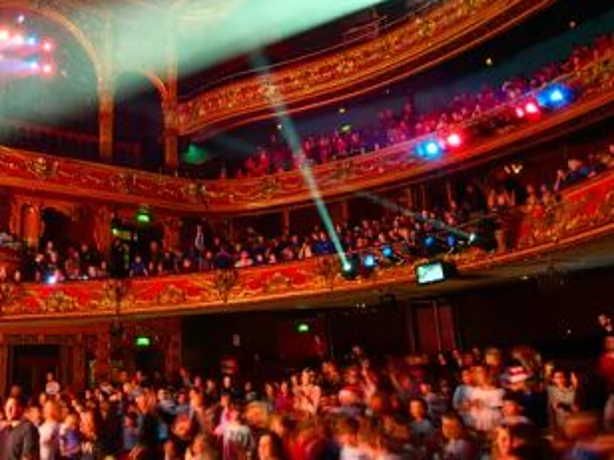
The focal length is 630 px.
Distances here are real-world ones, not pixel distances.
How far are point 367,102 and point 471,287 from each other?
6.64m

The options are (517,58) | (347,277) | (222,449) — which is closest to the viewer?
(222,449)

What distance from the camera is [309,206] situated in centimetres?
1868

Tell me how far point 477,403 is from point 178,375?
9956mm

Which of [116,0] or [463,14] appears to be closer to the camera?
[463,14]

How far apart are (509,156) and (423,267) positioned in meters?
4.83

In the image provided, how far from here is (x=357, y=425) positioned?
17.4ft

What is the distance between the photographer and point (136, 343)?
16.3 metres

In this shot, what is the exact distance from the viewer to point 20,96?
723 inches

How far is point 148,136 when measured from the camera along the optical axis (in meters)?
20.2

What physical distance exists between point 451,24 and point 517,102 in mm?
2820

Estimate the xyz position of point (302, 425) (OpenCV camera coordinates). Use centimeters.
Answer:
(-8, 182, 592)

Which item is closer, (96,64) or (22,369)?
(22,369)

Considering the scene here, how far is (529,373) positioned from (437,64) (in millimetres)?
10308

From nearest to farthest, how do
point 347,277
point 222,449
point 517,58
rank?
point 222,449 → point 347,277 → point 517,58

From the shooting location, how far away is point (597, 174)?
34.1ft

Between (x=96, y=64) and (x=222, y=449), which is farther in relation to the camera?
(x=96, y=64)

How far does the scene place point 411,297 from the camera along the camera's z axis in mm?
16568

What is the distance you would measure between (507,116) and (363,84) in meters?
4.49

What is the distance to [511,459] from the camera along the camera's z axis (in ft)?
12.4

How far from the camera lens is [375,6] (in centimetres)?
1871

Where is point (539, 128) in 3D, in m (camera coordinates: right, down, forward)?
(4.79, -2.15, 13.92)

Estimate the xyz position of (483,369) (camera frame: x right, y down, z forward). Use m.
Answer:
(1.91, 1.54, 7.29)
